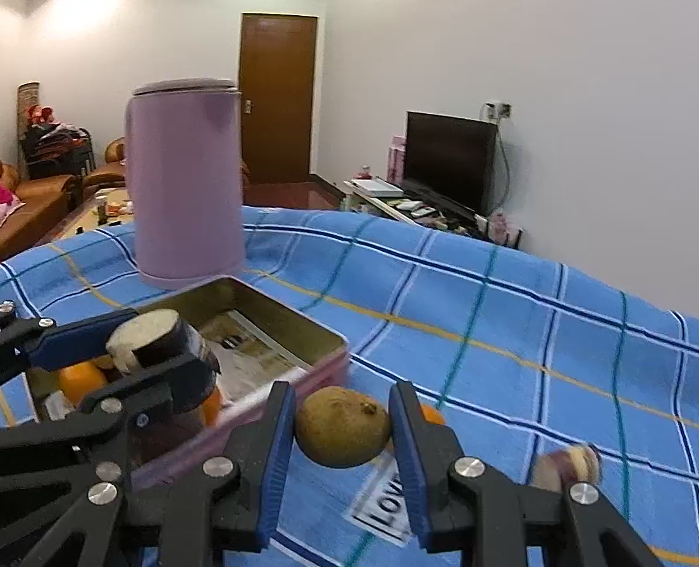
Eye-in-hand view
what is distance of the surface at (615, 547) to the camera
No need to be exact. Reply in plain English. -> Its depth is about 2 inches.
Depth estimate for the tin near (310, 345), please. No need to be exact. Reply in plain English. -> Approximately 11 inches.
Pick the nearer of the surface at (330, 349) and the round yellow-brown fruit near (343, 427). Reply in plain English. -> The round yellow-brown fruit near (343, 427) sits closer.
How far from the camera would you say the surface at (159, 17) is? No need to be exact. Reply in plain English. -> I'd estimate 123 inches.
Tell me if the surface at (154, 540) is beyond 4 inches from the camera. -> no
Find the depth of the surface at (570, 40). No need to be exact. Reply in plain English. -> The surface at (570, 40) sits about 47 inches away.
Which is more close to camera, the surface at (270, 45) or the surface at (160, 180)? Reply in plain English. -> Going with the surface at (160, 180).
